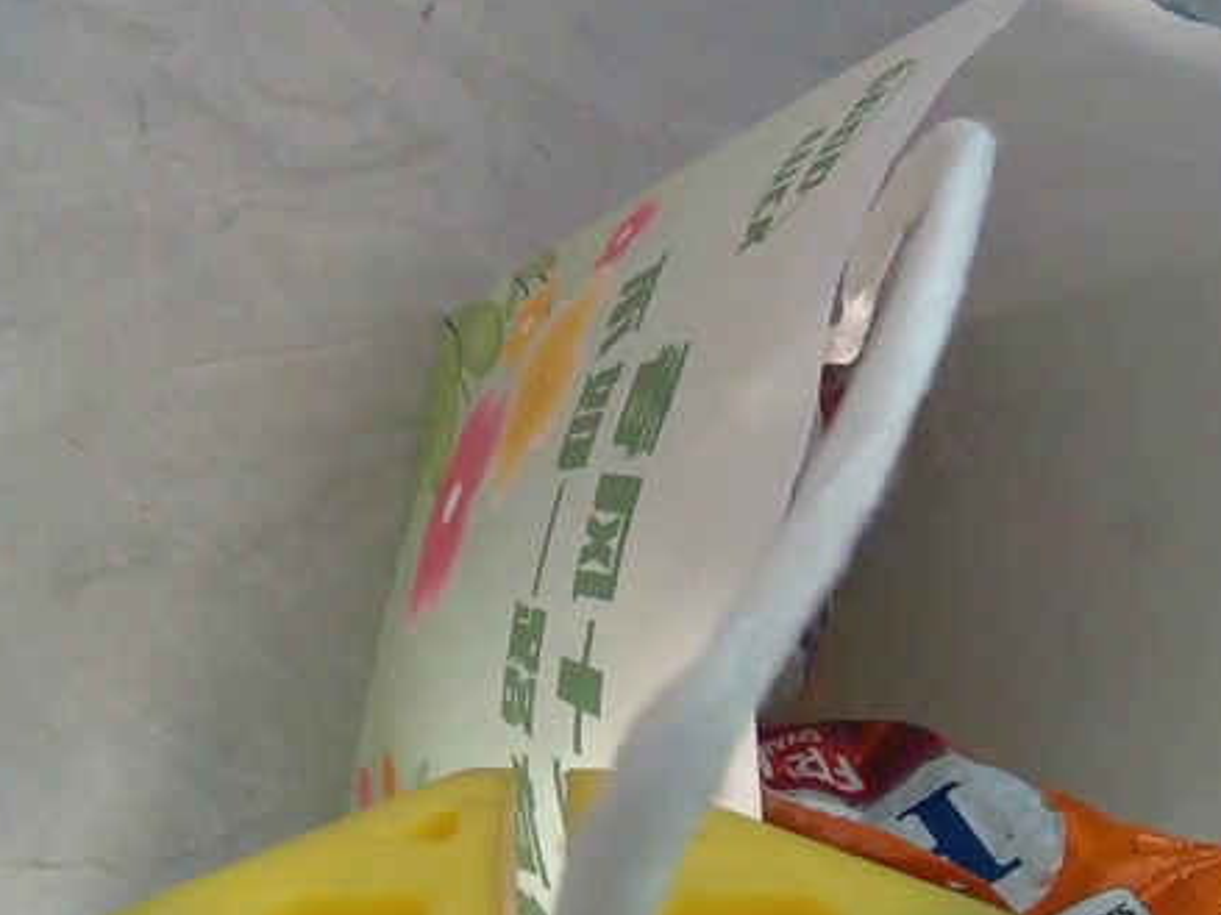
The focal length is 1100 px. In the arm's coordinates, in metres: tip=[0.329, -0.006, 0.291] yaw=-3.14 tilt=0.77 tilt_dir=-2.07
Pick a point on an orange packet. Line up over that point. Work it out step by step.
Orange packet: at (1066, 871)
Where the gripper would land: (171, 695)
Gap right in the picture: about 0.125 m
Gap up in the picture: about -0.024 m
Picture right, in the arm's axes = (cos(yaw), sin(yaw)) = (cos(-3.14), sin(-3.14)) = (-1.000, -0.002)
Picture up, in the arm's axes = (-sin(yaw), cos(yaw)) = (0.002, -1.000)
Move = gap right * picture right + gap up * picture up = 0.125 * (-1.000, -0.002) + (-0.024) * (0.002, -1.000) = (-0.125, 0.024) m
New position = tip + move = (0.329, -0.006) + (-0.125, 0.024) = (0.204, 0.018) m
Distance to move = sqrt((-0.125)^2 + 0.024^2) = 0.127 m
Lined up already (within 0.02 m)? 0.127 >= 0.02, so no
